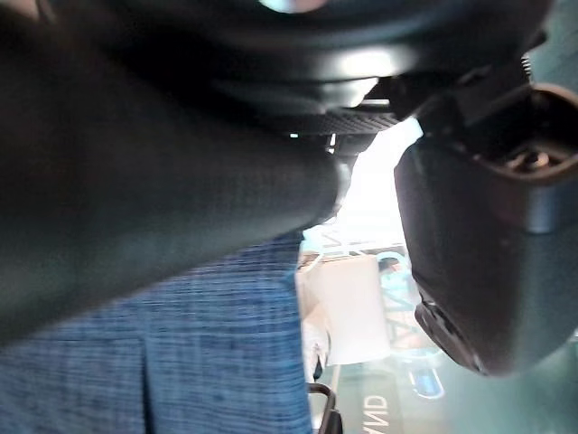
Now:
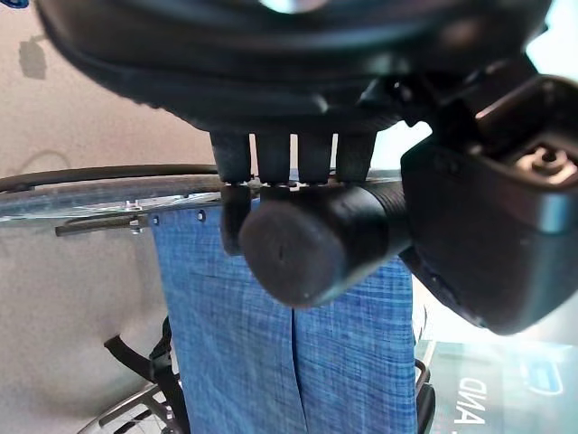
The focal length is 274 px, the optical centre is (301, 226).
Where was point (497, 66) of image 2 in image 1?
on the gripper
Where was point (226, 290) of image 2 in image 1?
[41, 357]
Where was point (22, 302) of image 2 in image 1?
out of view
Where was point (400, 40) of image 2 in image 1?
on the gripper
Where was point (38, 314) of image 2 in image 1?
out of view
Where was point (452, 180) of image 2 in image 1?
on the gripper
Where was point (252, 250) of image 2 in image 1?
on the gripper
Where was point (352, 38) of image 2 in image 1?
on the gripper
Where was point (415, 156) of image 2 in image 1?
on the gripper
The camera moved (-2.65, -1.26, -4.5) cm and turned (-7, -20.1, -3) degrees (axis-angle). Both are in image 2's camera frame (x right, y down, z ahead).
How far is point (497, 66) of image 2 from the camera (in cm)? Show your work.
Same point in image 1: it moves with the camera, so can't triangulate
Estimated depth ≈ 5.0 cm
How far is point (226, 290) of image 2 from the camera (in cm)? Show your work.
Same point in image 1: (41, 357)
Lens distortion: small
With the camera's turn undone = (41, 357) rotated by (7, 20.1, 3) degrees = (185, 287)
Parallax in x = 185 − 226 = -41 px
Pixels from centre = 185 − 301 = -116 px
Depth = (focal length × move right − pixels from centre × move ahead) ÷ parallax = (274 × (-2.65) − (-116) × (-4.5)) ÷ (-41) = (-726.1 − 522) ÷ (-41) = -1248.1 ÷ (-41) = 30.4 cm
